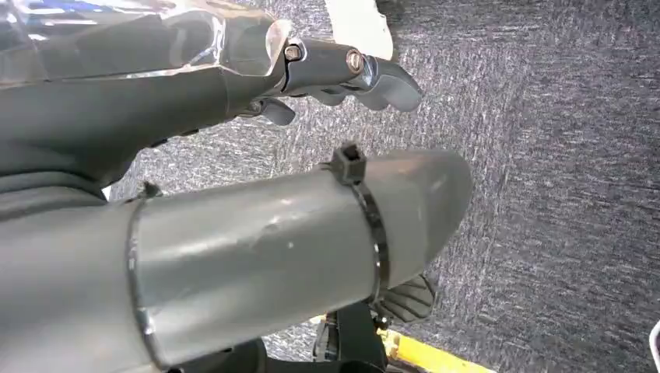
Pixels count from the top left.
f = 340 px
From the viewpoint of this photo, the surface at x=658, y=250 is 48.8 cm away.
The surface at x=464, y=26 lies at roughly 64.1 cm from the camera.
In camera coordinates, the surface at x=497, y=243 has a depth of 58.0 cm.
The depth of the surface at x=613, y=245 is 51.1 cm.
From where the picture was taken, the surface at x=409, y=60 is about 68.2 cm away.
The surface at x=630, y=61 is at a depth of 52.4 cm.
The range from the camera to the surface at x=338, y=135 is 73.6 cm.
